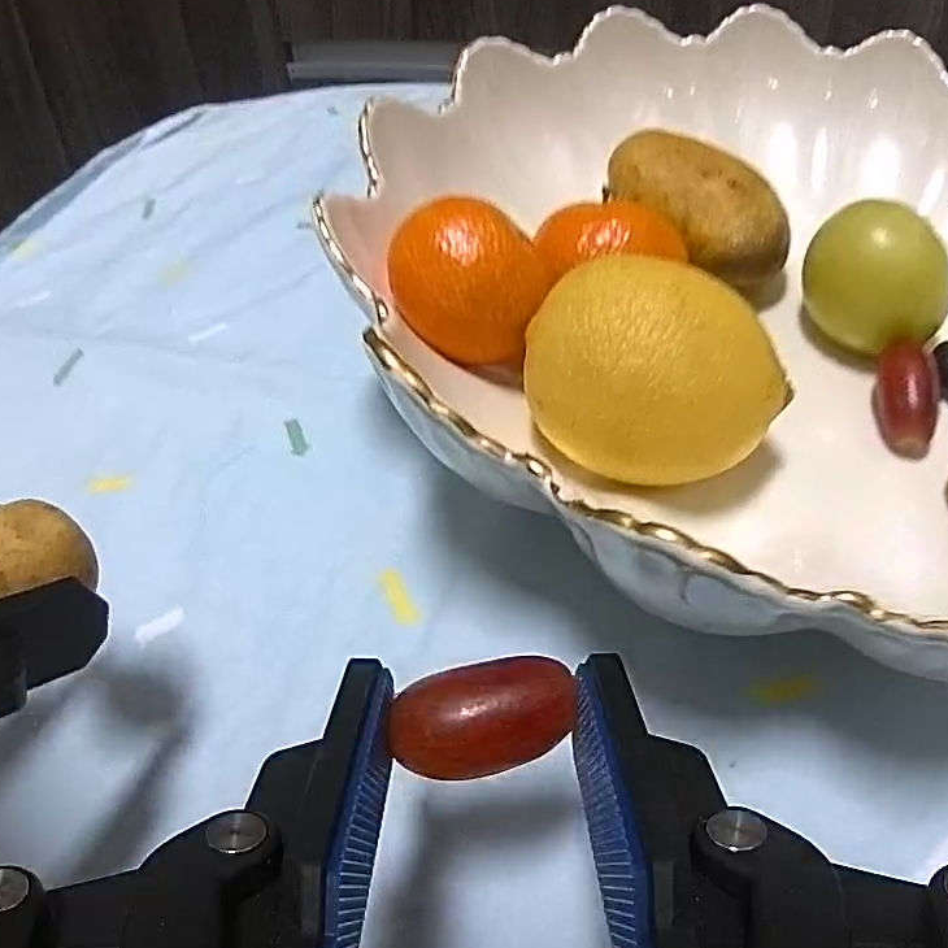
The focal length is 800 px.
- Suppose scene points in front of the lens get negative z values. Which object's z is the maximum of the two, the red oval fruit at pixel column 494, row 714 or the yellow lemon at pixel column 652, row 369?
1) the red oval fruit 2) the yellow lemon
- 1
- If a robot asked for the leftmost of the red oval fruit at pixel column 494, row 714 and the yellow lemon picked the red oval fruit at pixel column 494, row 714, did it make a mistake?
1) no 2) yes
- 1
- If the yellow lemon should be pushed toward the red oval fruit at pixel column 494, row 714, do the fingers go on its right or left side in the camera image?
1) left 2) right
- 2
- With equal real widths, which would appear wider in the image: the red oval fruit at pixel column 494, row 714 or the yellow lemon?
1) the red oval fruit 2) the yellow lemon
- 1
